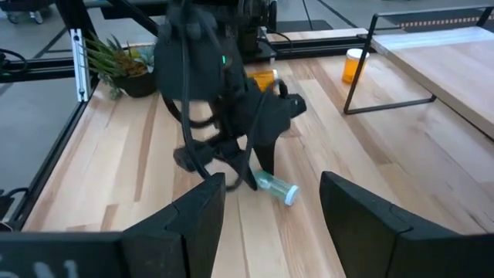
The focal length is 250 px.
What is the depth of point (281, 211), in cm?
33.3
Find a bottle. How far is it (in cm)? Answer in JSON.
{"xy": [283, 190], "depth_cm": 33.2}
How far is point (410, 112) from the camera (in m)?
0.489
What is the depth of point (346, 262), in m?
0.083
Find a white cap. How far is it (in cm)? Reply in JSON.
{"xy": [353, 52], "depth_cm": 53.3}
